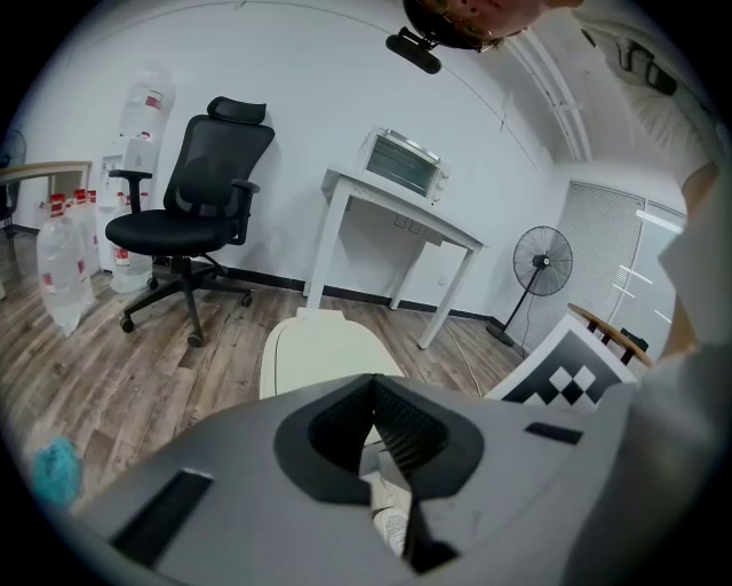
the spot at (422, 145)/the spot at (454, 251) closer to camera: the spot at (422, 145)
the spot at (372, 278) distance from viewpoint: 1.37 m
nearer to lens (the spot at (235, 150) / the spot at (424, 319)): the spot at (235, 150)
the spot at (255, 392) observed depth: 0.48 m
